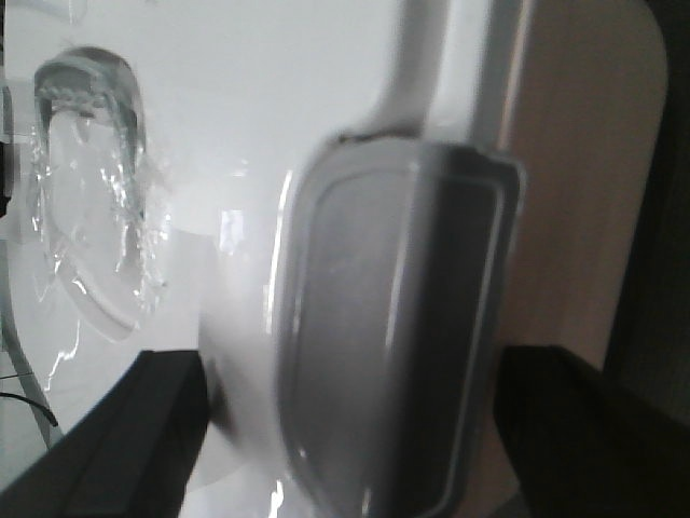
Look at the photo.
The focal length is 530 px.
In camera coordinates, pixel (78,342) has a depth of 21 centimeters.
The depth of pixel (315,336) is 8 centimeters.
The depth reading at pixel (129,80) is 14 centimeters.
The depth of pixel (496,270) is 8 centimeters.
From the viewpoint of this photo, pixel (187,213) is 13 centimeters away.
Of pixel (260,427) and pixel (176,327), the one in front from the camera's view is pixel (260,427).
